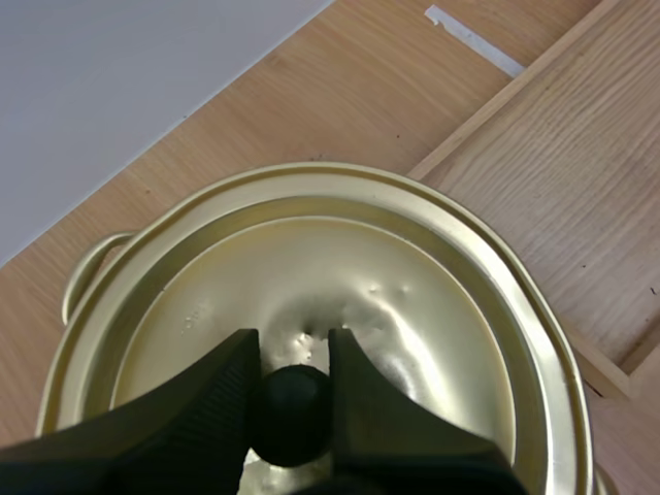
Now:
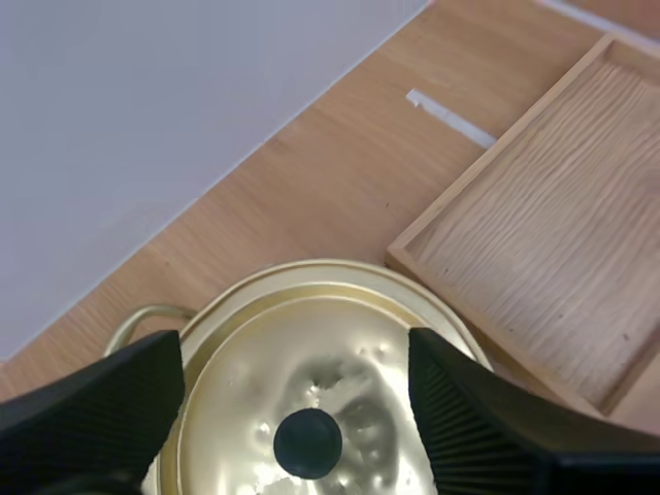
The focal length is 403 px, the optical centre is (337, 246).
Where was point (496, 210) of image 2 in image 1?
[521, 147]
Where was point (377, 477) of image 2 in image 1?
hidden
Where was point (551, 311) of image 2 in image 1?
[574, 261]
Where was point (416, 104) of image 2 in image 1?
[435, 23]
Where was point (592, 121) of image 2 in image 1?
[638, 49]
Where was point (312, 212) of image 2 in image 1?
[313, 141]
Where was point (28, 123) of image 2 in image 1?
out of view
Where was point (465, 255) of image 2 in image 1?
[483, 195]
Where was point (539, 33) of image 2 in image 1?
out of view
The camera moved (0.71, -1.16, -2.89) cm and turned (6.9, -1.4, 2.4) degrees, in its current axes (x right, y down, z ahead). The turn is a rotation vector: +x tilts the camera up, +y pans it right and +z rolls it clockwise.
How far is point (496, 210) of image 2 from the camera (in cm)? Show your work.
Match in image 1: (521, 147)
Lens distortion: small
Corrected for the turn = (521, 147) rotated by (-6.9, 1.4, -2.4) degrees = (525, 189)
Parallax in x = 525 - 496 = 29 px
Pixels from centre = 525 - 337 = 188 px
Depth = (focal length * move right - pixels from centre * move ahead) / parallax = (403 * 0.71 - 188 * (-2.89)) / 29 = (286.13 - (-543.32)) / 29 = 829.45 / 29 = 28.6 cm
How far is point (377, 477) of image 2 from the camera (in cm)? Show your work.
Match in image 1: hidden, so can't triangulate
Depth ≈ 16.7 cm
